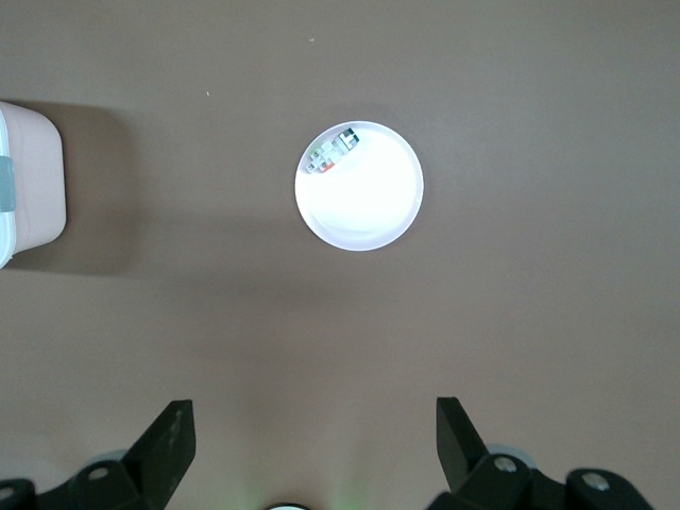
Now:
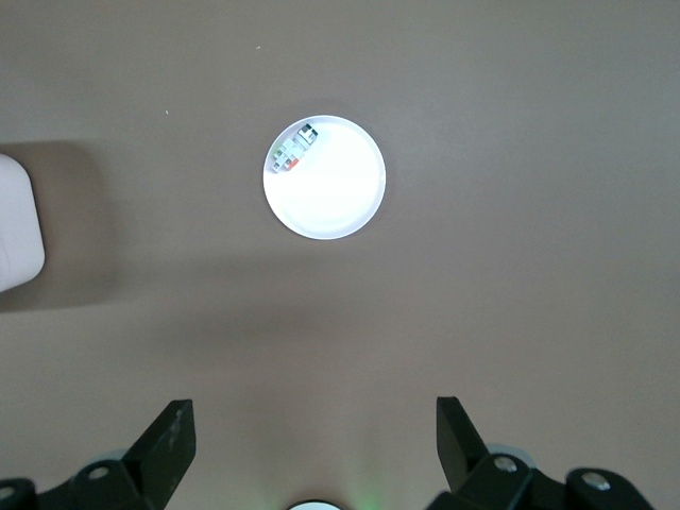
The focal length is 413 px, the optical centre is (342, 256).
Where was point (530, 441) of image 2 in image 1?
hidden
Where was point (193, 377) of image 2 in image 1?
[195, 363]
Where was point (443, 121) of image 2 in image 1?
[492, 146]
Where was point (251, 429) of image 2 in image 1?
[244, 423]
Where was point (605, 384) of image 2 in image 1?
[611, 441]
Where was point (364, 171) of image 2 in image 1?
[401, 186]
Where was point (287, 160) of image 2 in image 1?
[323, 163]
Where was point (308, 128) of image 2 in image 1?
[350, 132]
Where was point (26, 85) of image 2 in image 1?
[70, 44]
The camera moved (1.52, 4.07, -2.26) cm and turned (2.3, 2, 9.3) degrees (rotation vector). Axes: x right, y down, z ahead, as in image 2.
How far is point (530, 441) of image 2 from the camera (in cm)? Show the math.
Match in image 1: hidden, so can't triangulate
Depth ≈ 71.6 cm
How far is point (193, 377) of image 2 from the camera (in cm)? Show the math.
Match in image 1: (195, 363)
Lens distortion: small
Corrected for the turn = (195, 363) rotated by (-2.3, -2, -9.3) degrees = (198, 407)
Parallax in y = 407 − 377 = 30 px
Pixels from centre = 407 − 256 = 151 px
Depth = (focal length × move down − pixels from centre × move ahead) ÷ parallax = (413 × 4.07 − 151 × (-2.26)) ÷ 30 = (1680.91 − (-341.26)) ÷ 30 = 2022.17 ÷ 30 = 67.4 cm
